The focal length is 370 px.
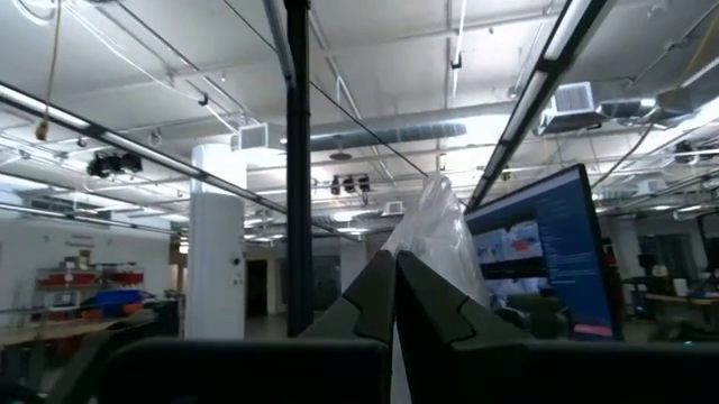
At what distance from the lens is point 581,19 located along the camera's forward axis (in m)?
1.601

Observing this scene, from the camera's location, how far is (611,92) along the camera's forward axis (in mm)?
3526

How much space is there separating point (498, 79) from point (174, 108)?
10.618ft

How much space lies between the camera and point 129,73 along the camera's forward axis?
314.0cm

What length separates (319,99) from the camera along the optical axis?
3671mm

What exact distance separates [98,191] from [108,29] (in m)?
3.626

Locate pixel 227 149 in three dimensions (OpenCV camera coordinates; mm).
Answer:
(-1572, -635, 4305)

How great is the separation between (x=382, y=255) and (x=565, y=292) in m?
0.958

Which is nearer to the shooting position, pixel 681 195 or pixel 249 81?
pixel 249 81

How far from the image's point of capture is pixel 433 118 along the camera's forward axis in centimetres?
356.5

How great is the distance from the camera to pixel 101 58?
9.706ft

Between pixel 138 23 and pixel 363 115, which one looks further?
pixel 363 115

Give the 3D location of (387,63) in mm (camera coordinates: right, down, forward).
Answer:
(238, -1259, 3269)

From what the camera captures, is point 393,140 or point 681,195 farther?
point 681,195

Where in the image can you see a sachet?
(436,233)

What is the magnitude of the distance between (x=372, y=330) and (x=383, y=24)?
3134mm

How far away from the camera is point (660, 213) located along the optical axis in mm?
5215

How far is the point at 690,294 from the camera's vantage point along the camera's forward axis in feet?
14.159
